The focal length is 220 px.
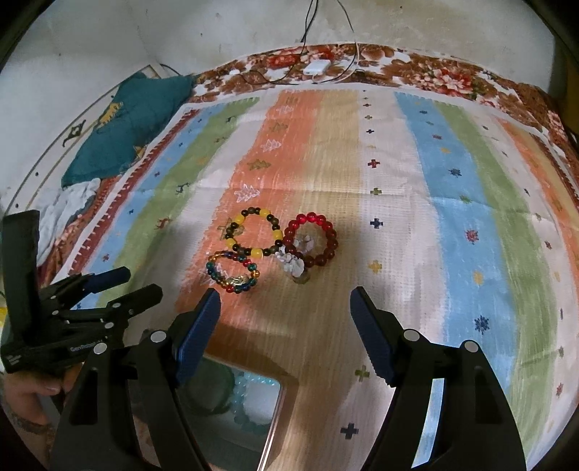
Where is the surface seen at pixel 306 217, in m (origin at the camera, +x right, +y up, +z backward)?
(0.023, 0.025, -0.289)

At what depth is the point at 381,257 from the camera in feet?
0.780

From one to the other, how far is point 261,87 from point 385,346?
2.586 ft

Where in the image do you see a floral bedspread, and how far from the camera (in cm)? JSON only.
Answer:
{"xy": [434, 76], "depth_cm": 47.9}

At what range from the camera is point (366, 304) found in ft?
0.317

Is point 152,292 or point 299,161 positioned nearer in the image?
point 152,292

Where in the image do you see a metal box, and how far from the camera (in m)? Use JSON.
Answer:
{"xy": [277, 409], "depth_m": 0.117}

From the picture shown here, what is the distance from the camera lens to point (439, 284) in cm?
20.2

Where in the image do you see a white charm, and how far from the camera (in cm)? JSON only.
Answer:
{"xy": [291, 263], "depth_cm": 24.1}

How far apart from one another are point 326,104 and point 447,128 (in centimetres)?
29.4

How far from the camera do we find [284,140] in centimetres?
40.8

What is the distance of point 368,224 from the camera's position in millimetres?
265

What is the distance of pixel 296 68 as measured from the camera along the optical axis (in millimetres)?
647

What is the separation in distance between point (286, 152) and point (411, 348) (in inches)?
14.75

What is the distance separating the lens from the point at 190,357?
0.072 metres

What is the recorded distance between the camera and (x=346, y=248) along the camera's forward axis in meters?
0.254

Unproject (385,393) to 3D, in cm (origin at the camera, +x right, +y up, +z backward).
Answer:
(8.9, -14.4, -15.4)

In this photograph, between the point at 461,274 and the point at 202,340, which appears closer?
the point at 202,340

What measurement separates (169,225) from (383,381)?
1.209 ft

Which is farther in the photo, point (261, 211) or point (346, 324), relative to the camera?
point (261, 211)

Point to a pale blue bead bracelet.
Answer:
[250, 402]
